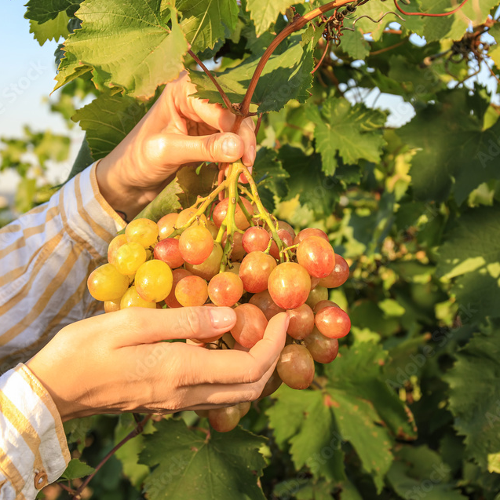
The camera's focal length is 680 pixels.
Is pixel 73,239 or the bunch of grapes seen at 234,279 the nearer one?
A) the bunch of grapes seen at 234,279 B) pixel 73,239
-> A
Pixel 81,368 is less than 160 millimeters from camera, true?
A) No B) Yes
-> A
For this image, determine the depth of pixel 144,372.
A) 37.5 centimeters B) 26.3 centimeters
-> A
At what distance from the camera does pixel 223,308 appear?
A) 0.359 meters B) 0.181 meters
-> A
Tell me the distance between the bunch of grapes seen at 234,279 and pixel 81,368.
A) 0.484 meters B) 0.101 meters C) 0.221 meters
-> B
